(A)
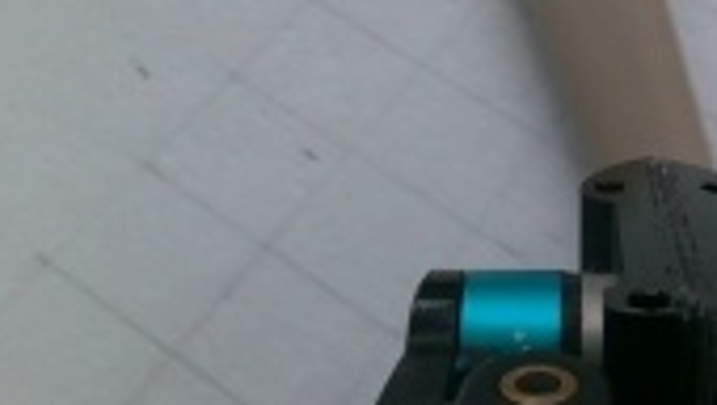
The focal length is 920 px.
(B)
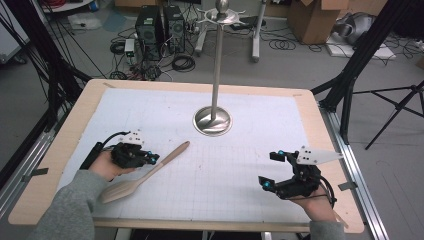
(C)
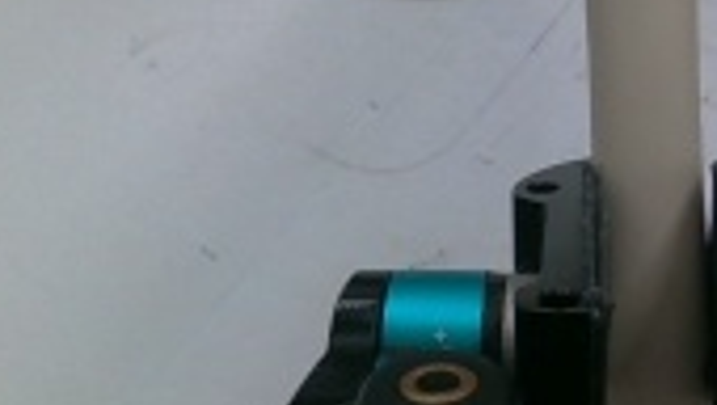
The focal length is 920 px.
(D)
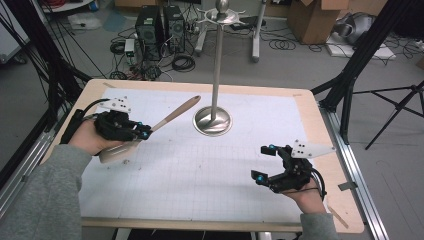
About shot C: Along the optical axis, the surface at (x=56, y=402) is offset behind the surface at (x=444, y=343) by 17.2cm.
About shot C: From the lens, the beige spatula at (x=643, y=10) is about 8.9cm away.
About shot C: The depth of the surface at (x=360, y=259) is 26.3cm.
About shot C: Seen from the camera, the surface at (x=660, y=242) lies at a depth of 9.1cm.
